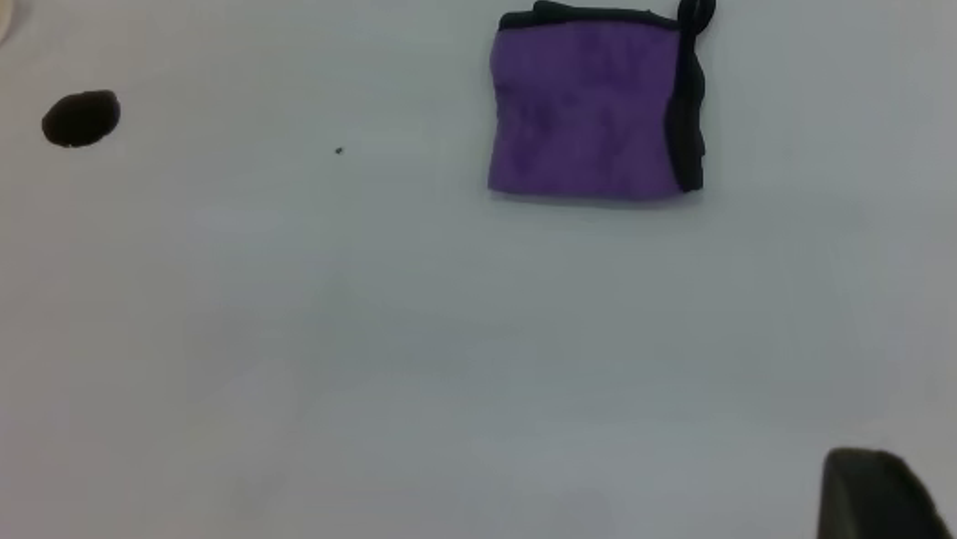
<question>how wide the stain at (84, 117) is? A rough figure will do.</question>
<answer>About 4 centimeters.</answer>
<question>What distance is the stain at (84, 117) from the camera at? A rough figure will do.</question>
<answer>About 62 centimeters.</answer>
